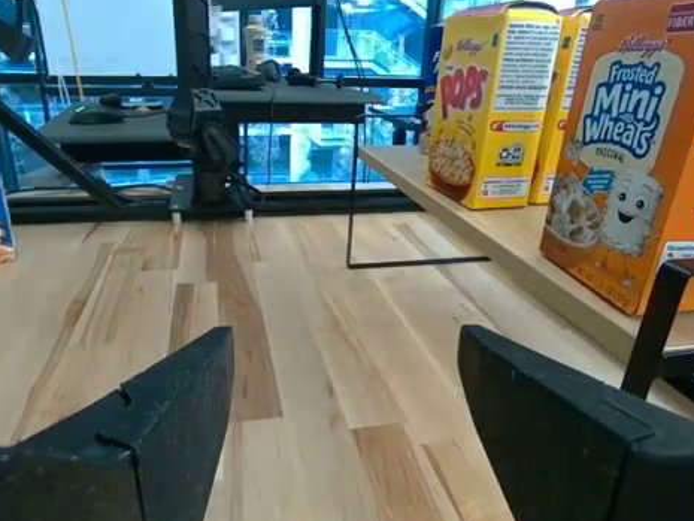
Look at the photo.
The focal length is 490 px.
how far between the point at <236, 227> and the point at <27, 468>
(Unit: mm)
680 millimeters
Check which of the point at <236, 227> and the point at <488, 120> is farther from the camera.
the point at <236, 227>
Depth estimate for the point at <27, 468>, please. (Unit: mm)
38 millimeters
How far would I have to move to get from the point at <478, 267> to the point at <655, 144> in a straight line (mm)?
436 millimeters
i need the depth for the point at <446, 475>
(Unit: mm)
312 millimeters
Next, the distance between the point at <488, 120> and the point at <446, 475>. (Unit: mm)
225 millimeters
